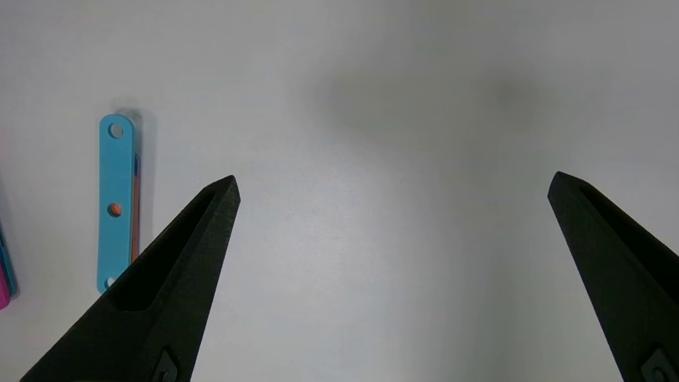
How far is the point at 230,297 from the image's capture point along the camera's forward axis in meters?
0.279

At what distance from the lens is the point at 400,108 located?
0.835 ft

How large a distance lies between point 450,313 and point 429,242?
0.173ft

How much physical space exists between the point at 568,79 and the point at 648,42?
0.174ft

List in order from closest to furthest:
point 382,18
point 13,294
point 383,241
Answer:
point 382,18 → point 383,241 → point 13,294

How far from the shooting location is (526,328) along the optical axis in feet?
0.887

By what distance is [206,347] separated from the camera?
28.6 centimetres

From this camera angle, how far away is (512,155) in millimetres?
255

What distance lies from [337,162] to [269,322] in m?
0.120

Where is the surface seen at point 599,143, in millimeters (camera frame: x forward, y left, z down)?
(251, -167, -31)

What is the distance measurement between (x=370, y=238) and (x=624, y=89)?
18.6cm

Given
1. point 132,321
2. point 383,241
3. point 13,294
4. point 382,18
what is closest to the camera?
point 132,321

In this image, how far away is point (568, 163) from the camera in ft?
0.831

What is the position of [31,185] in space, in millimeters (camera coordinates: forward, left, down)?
(276, 201, -4)

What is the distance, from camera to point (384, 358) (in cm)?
27.9

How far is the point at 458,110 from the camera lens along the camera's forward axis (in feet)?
0.829

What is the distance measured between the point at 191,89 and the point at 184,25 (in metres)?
0.037

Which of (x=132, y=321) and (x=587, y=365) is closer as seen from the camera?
(x=132, y=321)

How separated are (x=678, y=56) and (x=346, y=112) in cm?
20.9

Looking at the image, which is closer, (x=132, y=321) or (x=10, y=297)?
(x=132, y=321)

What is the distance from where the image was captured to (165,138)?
26.6 centimetres

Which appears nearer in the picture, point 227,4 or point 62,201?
point 227,4

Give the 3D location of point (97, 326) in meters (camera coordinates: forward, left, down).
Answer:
(0.080, 0.046, 0.026)
